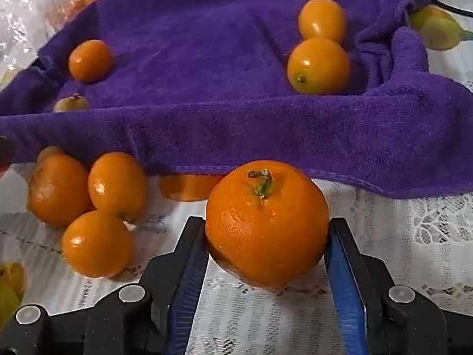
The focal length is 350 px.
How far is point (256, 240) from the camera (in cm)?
9.8
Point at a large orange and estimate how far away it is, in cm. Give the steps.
Position in the image: (266, 223)
Edges: (233, 269), (304, 174)
Span in the image = sqrt((304 - 233)**2 + (269 - 174)**2) = 119 px
True span ~ 3.7 cm
Distance = focal length * true span / span in the image = 350 * 3.7 / 119 = 10.9 cm
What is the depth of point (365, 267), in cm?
8.5
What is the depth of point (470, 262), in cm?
11.5
